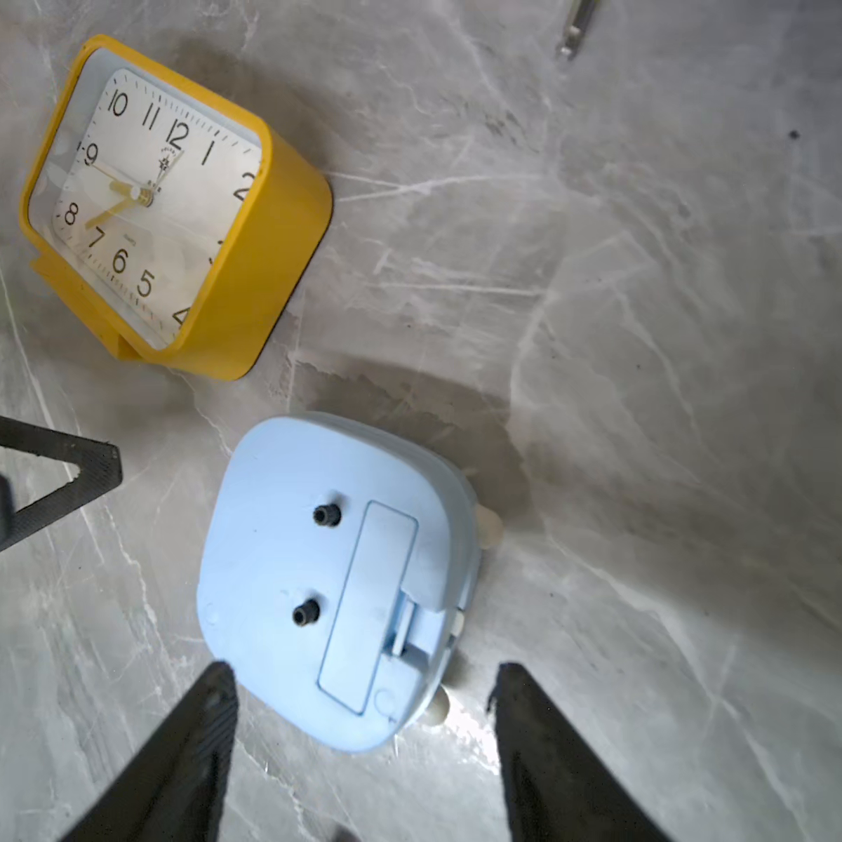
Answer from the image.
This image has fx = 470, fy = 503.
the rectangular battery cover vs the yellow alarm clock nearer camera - The rectangular battery cover
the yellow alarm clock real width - 10.5 cm
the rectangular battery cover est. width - 1.7 cm
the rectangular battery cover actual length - 5.8 cm
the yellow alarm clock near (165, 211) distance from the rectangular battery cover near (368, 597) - 17.6 cm
